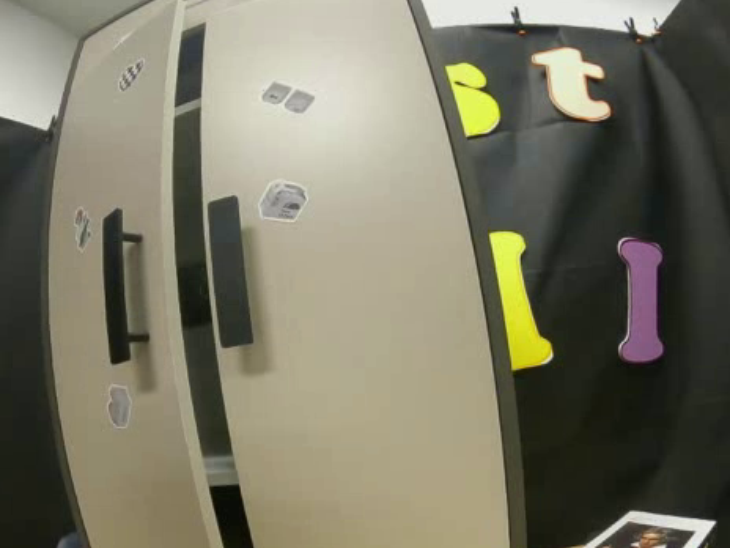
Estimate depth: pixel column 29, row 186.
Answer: 1.035 meters
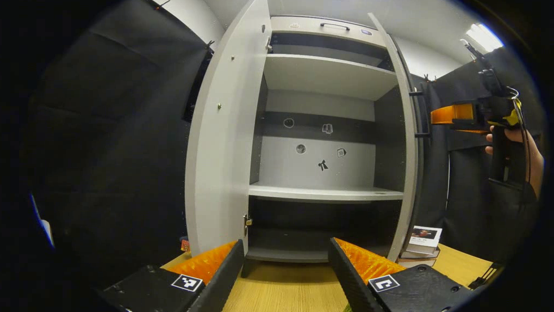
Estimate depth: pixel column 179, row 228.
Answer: 0.738 meters
